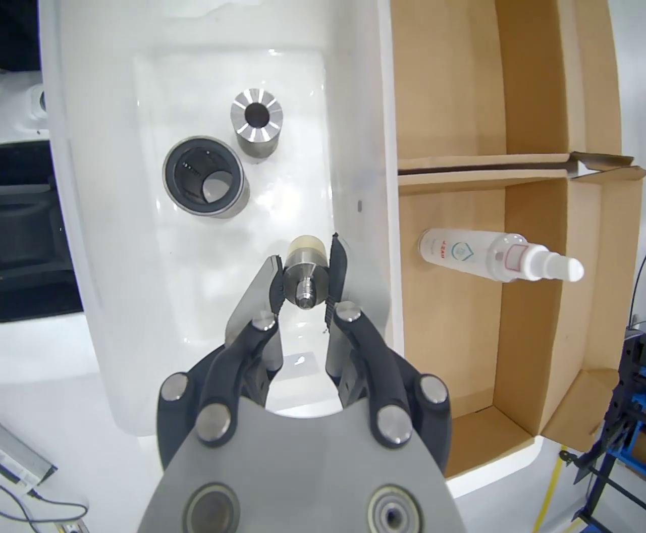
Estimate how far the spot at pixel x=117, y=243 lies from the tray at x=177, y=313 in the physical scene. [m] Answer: 0.092m
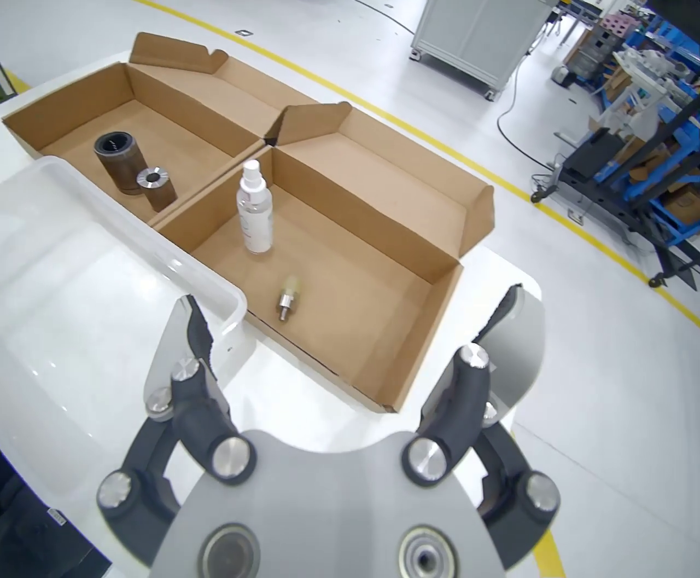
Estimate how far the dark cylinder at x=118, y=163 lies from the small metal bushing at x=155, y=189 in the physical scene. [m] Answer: 0.060m
